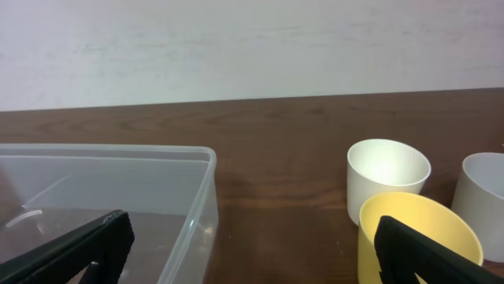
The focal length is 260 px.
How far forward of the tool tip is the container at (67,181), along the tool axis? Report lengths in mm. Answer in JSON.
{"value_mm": 196}

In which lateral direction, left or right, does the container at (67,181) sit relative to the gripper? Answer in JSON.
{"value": "left"}

